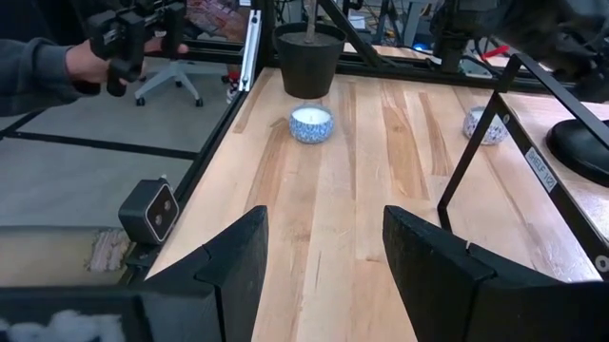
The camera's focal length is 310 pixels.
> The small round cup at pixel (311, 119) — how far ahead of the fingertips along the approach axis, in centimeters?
32.5 cm ahead.
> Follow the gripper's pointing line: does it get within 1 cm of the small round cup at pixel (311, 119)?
No
